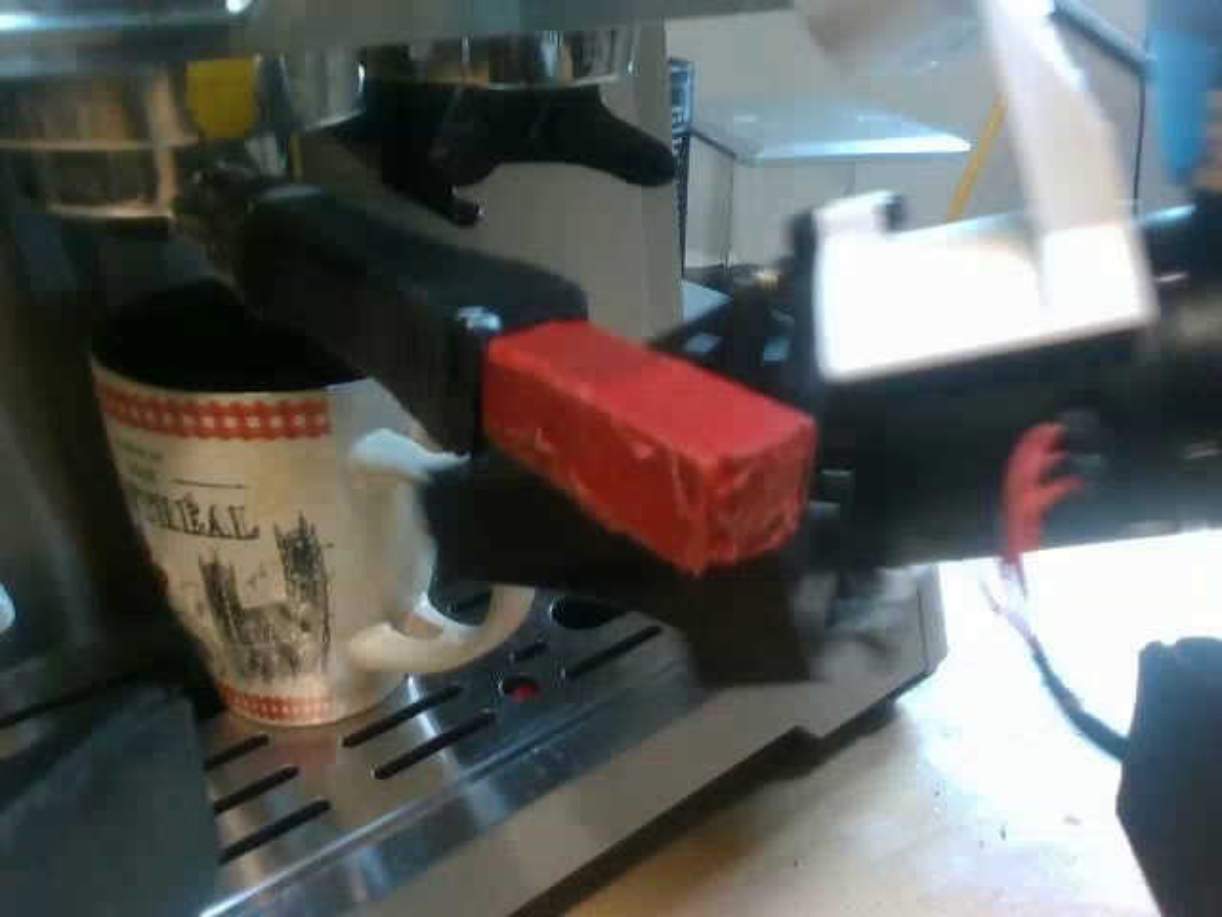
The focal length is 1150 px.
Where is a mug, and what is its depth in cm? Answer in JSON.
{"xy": [270, 467], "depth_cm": 25.2}
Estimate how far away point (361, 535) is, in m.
0.271
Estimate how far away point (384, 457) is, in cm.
25.7
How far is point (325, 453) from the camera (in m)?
0.255
